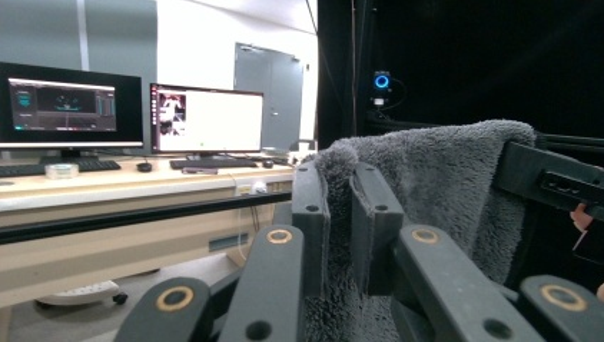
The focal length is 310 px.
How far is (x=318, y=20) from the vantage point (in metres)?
1.325

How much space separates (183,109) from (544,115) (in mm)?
1563

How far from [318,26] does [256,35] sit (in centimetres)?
368.5

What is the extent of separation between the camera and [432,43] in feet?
4.067

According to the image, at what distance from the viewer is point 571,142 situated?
915 mm

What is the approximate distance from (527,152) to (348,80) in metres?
1.350

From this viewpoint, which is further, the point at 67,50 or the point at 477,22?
the point at 67,50

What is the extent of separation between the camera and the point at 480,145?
0.155 metres

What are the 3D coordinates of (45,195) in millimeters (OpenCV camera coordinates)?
(-881, 84, 1057)

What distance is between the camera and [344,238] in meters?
0.103

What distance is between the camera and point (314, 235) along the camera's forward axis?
8.0 cm

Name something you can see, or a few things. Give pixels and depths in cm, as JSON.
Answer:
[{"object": "towel", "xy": [428, 185], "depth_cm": 14.9}]

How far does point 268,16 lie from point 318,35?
3735mm

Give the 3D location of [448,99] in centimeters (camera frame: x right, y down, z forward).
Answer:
(58.6, -28.6, 123.4)

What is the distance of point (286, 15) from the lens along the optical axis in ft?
15.518

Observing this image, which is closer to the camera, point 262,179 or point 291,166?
point 262,179

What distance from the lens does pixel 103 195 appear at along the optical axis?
3.786ft
